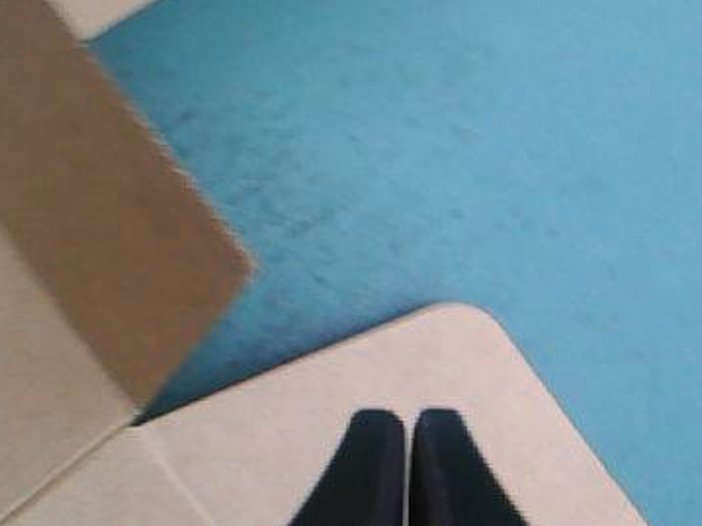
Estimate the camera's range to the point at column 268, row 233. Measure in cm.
28.8 cm
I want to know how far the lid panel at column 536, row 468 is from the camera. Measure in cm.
30.2 cm
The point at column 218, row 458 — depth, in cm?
28.3 cm
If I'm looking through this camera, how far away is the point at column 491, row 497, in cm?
9.6 cm
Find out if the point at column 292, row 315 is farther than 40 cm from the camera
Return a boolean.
False
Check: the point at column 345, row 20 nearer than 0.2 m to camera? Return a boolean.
False
